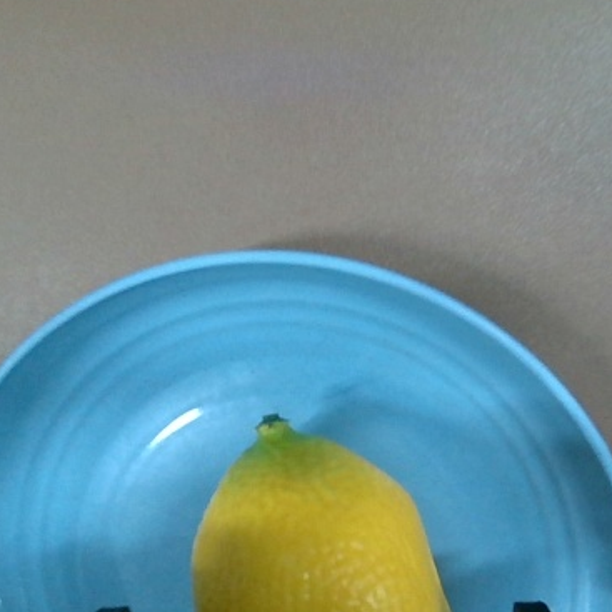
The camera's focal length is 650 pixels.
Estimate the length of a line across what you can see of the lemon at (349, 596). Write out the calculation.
Real size ≈ 5.7 cm
Opposite edges: (194, 596), (444, 596)
Size in pixels = 444 − 194 = 250 px
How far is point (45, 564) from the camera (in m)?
0.191
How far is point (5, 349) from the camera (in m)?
0.195
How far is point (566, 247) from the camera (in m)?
0.176
